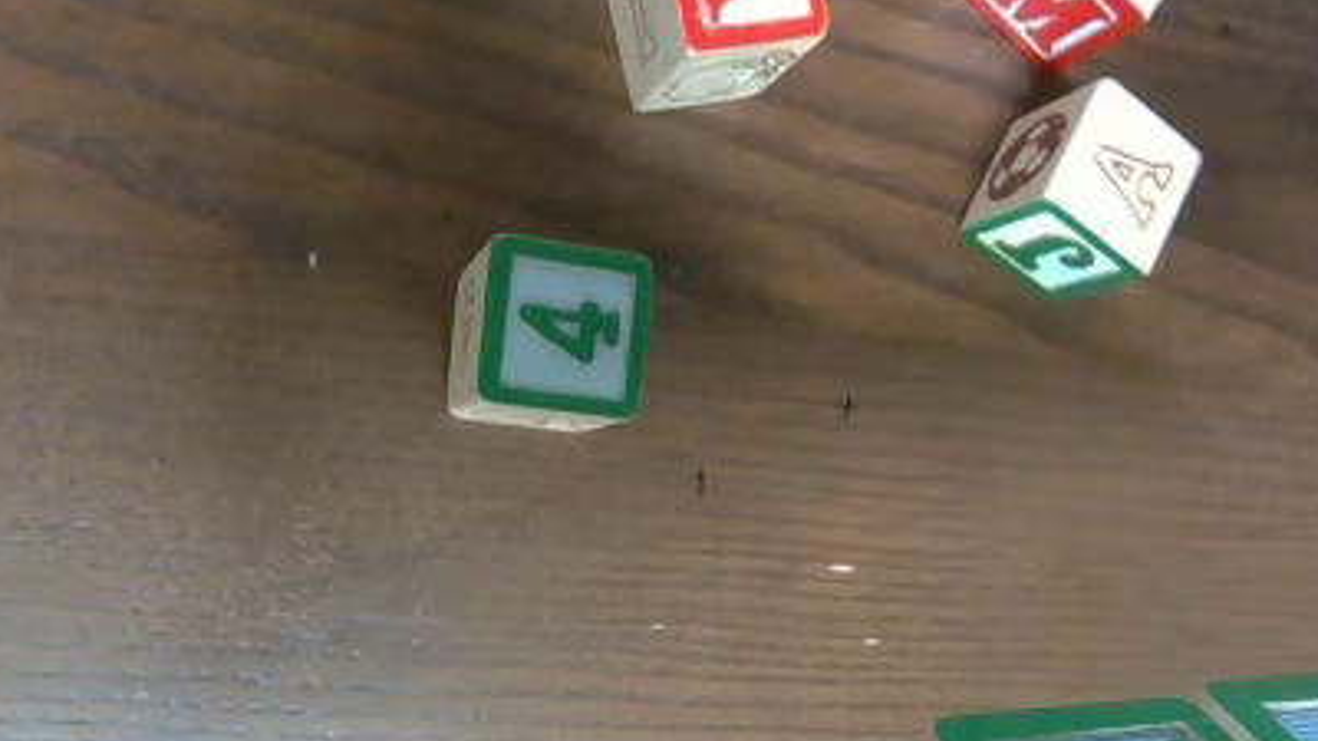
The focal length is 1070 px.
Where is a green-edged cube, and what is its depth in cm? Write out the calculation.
Pixel: (555, 298)
Opposite edges: (541, 425), (561, 245)
Size in the image = sqrt((561 - 541)**2 + (425 - 245)**2) = 181 px
Physical size ~ 3.1 cm
Depth = focal length * physical size / size in the image = 1070 * 3.1 / 181 = 18.3 cm
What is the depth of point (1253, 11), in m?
0.262
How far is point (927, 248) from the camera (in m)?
0.238
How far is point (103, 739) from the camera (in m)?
0.194
